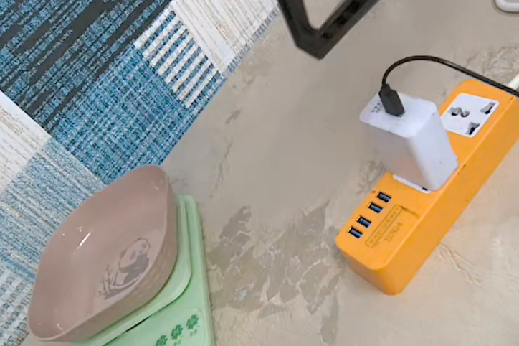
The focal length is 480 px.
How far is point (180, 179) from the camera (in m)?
0.54
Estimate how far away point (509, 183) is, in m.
0.33
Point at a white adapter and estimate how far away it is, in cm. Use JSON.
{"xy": [413, 147], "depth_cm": 29.8}
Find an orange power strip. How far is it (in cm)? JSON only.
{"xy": [403, 219], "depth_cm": 31.6}
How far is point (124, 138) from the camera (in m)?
0.59
